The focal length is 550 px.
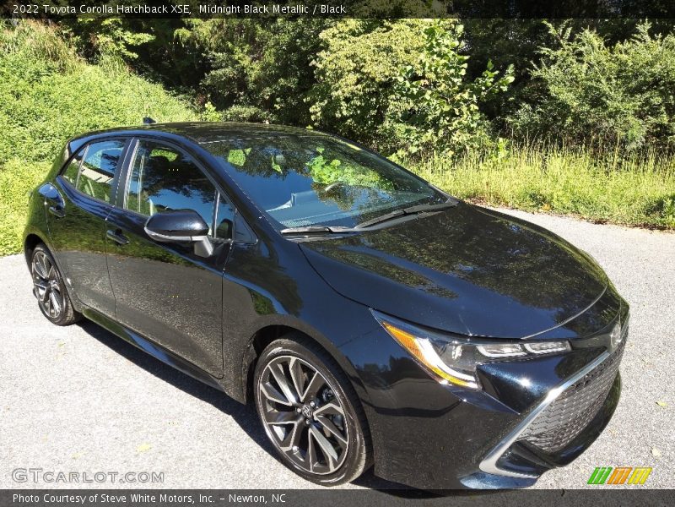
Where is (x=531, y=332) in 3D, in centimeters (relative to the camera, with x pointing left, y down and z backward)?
(-79, 32, -221)

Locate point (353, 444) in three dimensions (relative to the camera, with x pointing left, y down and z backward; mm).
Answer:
(-71, 825, -2367)

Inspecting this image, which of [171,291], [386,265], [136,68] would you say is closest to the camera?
[386,265]

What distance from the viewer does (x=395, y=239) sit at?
2848 mm

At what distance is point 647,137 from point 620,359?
36.6 feet

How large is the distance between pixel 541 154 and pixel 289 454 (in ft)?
30.1

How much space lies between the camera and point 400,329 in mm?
2211

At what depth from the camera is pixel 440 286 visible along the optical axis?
7.80ft

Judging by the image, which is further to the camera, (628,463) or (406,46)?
(406,46)

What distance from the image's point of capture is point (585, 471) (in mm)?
2670

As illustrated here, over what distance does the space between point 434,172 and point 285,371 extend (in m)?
8.11

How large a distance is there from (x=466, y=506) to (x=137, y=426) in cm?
189

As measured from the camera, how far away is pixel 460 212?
3445mm

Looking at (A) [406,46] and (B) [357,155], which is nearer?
(B) [357,155]

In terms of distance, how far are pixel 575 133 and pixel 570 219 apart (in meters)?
6.29

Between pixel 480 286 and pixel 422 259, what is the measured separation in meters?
0.33

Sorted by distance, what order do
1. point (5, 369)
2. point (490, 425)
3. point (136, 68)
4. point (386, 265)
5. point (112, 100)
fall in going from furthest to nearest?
point (136, 68) → point (112, 100) → point (5, 369) → point (386, 265) → point (490, 425)

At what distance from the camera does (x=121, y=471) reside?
2797mm

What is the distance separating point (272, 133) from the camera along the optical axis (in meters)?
3.80

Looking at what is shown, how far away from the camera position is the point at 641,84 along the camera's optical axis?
12.1 meters

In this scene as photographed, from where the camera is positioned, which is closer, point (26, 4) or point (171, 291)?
point (171, 291)

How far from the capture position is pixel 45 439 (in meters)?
3.07

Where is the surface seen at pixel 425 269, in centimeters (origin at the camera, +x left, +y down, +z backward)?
(-41, 7, -253)
